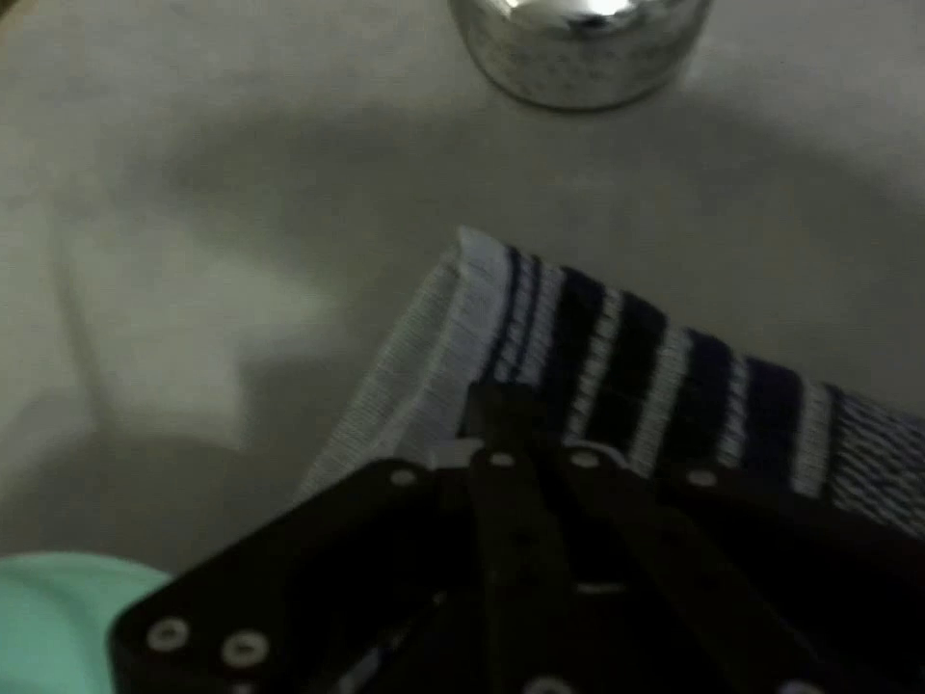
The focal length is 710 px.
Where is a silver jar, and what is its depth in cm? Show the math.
Pixel: (590, 58)
Edge pixels: (470, 56), (686, 56)
Apparent span = 686 - 470 = 216 px
Actual span ≈ 7.2 cm
Distance from the camera = focal length · actual span / apparent span = 710 · 7.2 / 216 = 23.7 cm
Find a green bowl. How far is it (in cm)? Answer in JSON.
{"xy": [12, 627], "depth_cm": 18.6}
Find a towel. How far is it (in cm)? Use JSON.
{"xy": [726, 409], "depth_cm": 19.1}
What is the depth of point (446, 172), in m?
0.250
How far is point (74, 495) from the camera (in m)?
0.238
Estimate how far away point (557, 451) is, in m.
0.132
